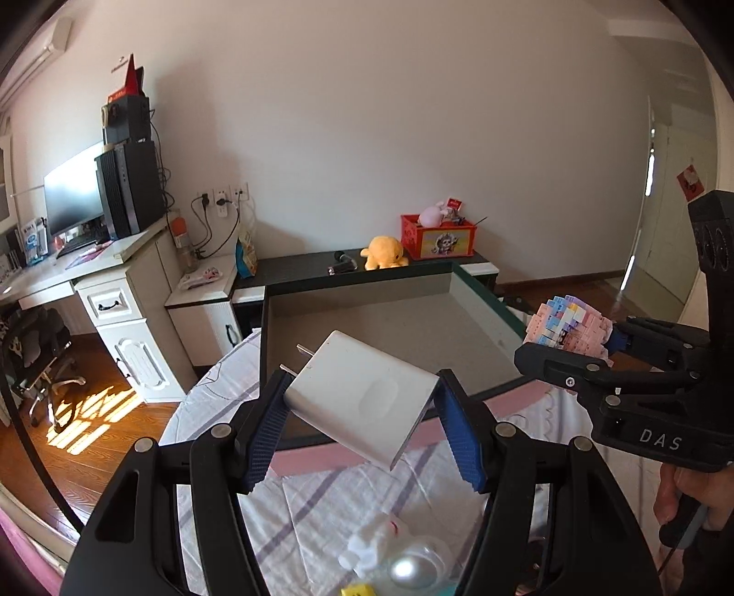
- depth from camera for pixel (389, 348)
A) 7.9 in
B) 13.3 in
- B)
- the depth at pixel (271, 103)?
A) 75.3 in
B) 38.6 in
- B)
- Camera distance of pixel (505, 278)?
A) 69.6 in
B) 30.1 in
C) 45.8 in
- A)
